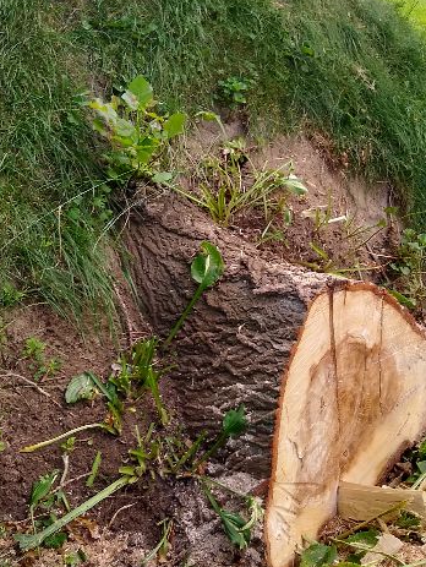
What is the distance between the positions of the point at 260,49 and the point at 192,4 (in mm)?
355

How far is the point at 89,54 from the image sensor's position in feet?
10.7

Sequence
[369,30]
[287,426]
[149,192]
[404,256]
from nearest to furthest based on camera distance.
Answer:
[287,426] → [149,192] → [404,256] → [369,30]

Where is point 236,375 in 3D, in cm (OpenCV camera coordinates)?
(7, 28, 266)

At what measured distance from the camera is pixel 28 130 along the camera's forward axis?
3.02 m

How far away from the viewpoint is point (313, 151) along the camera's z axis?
12.1 feet

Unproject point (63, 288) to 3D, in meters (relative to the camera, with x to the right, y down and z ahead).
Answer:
(-0.49, 0.01, 2.85)

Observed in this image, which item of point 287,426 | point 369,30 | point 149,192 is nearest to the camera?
point 287,426

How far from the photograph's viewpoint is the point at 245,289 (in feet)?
8.82

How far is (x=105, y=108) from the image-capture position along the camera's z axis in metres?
2.84

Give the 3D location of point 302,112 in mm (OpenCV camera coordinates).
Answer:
(392, -747, 3694)

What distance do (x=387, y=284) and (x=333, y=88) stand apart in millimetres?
921

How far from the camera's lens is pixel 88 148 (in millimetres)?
3047

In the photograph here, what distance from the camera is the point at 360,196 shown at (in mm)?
3783

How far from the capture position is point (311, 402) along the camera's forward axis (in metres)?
2.61

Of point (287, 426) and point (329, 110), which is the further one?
point (329, 110)

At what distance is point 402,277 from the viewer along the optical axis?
363 cm

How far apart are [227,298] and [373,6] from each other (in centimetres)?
247

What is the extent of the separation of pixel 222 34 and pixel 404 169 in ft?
3.40

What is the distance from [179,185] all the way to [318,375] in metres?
0.92

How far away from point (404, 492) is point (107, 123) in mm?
1572

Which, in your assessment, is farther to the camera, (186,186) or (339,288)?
(186,186)

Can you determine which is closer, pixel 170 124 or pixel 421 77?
pixel 170 124
